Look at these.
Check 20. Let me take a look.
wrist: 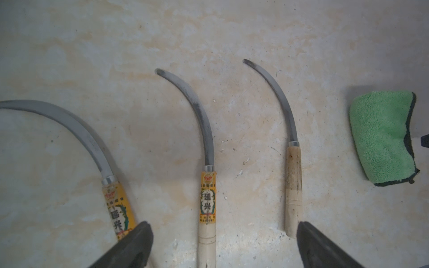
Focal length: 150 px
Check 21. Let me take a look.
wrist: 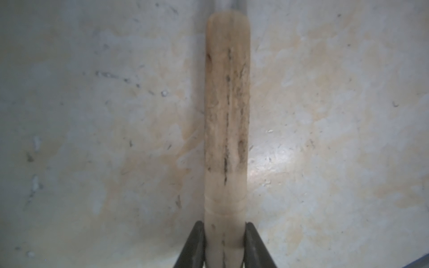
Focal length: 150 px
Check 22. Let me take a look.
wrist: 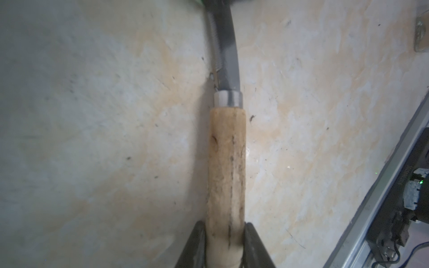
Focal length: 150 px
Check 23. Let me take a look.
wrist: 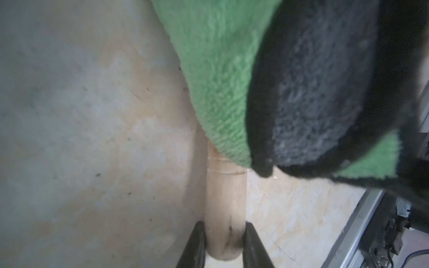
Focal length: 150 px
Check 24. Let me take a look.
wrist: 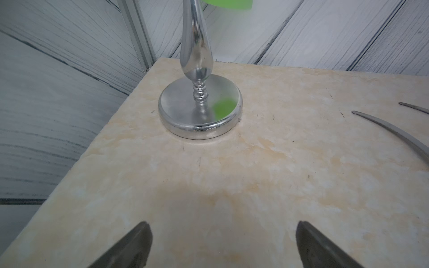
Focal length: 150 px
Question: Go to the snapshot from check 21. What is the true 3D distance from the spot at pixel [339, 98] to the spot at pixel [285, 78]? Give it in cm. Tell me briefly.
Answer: roughly 3.8 centimetres

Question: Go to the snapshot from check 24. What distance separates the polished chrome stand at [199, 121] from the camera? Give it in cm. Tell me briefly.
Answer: Close to 21.3 centimetres.

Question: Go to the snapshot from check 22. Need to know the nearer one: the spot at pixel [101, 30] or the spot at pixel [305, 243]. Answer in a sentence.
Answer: The spot at pixel [101, 30] is in front.

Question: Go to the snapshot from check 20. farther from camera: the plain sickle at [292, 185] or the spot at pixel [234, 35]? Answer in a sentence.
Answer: The spot at pixel [234, 35] is the farther one.

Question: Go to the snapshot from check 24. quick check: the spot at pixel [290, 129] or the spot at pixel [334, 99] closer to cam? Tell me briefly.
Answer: Should be the spot at pixel [290, 129].

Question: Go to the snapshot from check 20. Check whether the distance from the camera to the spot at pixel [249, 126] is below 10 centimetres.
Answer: No.

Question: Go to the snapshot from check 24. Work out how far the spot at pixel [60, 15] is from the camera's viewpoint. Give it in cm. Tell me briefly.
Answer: Approximately 21.7 centimetres.

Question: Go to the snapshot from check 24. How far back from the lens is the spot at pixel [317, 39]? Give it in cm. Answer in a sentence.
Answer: The depth is 31.3 centimetres.

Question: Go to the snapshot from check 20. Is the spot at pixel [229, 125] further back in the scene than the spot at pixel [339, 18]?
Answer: No.

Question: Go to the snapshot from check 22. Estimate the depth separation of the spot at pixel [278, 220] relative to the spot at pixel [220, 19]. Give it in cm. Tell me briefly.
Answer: Roughly 4.7 centimetres.

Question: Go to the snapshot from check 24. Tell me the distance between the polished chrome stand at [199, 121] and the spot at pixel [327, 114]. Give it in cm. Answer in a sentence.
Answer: It's about 22.2 centimetres.

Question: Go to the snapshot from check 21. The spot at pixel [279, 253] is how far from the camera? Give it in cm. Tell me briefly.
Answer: 11.0 centimetres or so.

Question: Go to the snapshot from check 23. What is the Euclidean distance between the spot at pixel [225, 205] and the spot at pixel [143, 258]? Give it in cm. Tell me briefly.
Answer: Straight line: 5.2 centimetres.

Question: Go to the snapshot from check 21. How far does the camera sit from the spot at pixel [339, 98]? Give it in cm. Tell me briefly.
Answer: Close to 9.3 centimetres.

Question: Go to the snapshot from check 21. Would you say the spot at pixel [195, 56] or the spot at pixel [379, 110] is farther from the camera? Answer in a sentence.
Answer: The spot at pixel [379, 110] is deeper.

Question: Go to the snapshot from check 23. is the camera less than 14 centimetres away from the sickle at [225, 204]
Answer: Yes.

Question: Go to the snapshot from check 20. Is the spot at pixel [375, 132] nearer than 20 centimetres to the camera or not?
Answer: No.

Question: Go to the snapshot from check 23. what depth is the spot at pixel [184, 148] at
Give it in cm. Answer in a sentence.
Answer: I'd say 8.5 centimetres.

